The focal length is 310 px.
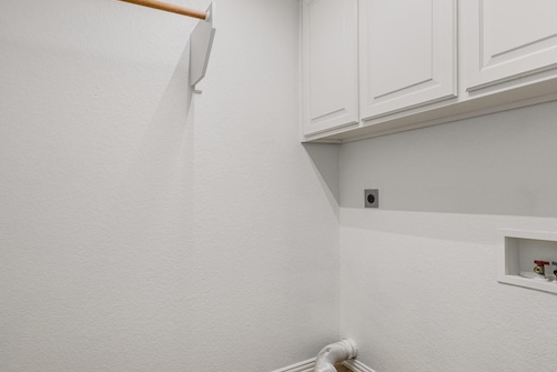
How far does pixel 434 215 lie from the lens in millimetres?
1437

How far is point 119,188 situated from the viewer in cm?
136

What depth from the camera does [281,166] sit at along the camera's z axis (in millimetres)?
1762

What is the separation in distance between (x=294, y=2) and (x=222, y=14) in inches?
18.9

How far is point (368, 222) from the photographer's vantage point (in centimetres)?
176

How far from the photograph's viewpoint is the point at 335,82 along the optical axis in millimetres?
1568

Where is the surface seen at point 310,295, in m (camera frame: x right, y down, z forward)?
(0.19, 0.66, 1.85)

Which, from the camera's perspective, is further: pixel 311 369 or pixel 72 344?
pixel 311 369

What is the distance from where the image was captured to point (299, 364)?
178 centimetres

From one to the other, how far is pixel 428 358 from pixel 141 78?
6.12ft

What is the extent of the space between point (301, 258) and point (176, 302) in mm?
729

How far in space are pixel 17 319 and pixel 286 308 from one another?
124 cm

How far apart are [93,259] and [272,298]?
3.04ft

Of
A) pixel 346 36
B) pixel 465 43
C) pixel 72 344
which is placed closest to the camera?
pixel 465 43

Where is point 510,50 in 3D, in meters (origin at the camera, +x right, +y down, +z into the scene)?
(0.69, -0.40, 0.94)

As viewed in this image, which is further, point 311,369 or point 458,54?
point 311,369

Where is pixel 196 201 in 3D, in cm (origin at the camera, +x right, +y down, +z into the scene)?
(-41, 8, 153)

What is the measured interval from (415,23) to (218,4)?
38.9 inches

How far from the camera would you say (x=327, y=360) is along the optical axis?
1.65m

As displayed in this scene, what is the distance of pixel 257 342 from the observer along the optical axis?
5.49 ft

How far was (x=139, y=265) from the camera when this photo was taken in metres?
1.39

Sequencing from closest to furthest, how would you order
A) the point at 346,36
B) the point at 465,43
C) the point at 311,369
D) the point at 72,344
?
the point at 465,43
the point at 72,344
the point at 346,36
the point at 311,369

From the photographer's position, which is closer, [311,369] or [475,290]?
[475,290]
